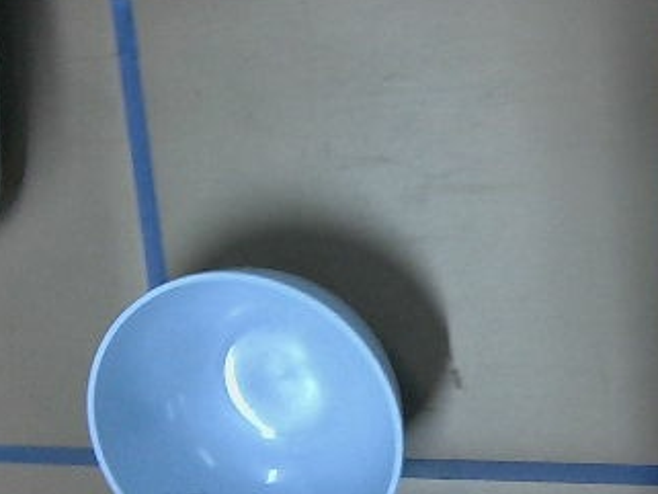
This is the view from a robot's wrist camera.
What is the distance between the spot at (203, 429) and the spot at (361, 454), measured point to point (cm)? Digits only. Answer: 7.7
Give me the range from the camera to the spot at (179, 408). [cm] Digits only. Answer: 43.8
Distance from camera: which is greater, the spot at (656, 261) or the spot at (203, 429)? Answer: spot at (203, 429)
What's the straight distance from the spot at (271, 335) over to the spot at (179, 408) (cm)? Digits only. Answer: 5.3
